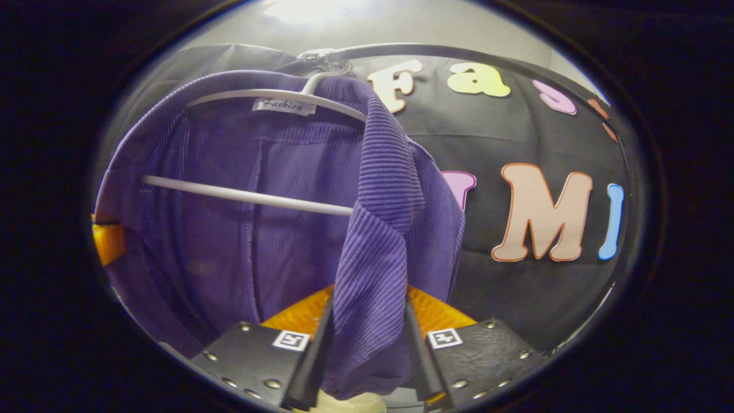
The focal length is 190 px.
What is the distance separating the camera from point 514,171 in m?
0.351

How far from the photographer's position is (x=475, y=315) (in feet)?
1.337

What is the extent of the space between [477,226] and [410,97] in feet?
1.886

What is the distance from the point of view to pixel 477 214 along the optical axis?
442 millimetres

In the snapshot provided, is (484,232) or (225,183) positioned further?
(484,232)

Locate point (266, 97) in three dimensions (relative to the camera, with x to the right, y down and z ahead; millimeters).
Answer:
(-76, -97, 96)

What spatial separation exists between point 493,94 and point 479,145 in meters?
0.270

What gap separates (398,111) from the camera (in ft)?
1.905

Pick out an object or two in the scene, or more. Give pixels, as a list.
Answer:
- hanger [247, 195]

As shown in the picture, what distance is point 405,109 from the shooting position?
566mm

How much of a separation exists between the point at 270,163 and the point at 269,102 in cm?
5.7

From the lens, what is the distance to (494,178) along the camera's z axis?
40.8cm

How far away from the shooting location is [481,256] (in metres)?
0.432

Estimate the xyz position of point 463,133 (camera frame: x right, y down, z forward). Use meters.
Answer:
(0.286, -0.267, 0.453)

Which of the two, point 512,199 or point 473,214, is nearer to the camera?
point 512,199

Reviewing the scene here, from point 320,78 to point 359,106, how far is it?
47mm

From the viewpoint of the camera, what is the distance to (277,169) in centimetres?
12.4
